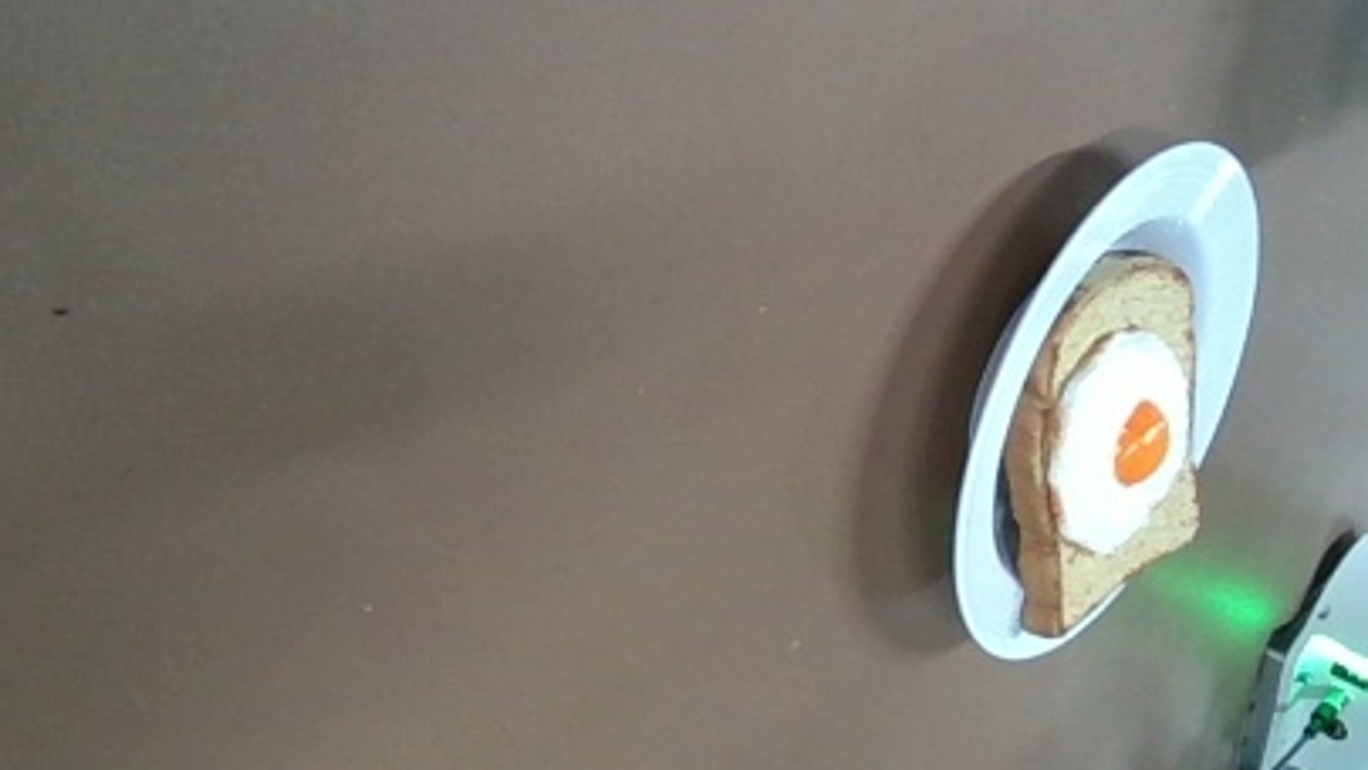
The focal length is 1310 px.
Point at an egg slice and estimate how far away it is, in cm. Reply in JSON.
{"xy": [1119, 454], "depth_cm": 51.7}
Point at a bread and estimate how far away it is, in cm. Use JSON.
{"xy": [1133, 288], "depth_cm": 51.6}
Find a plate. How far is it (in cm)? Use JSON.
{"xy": [1187, 204], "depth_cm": 51.7}
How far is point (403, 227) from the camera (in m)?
0.294
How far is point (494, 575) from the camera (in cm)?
35.6
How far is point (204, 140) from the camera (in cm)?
25.4
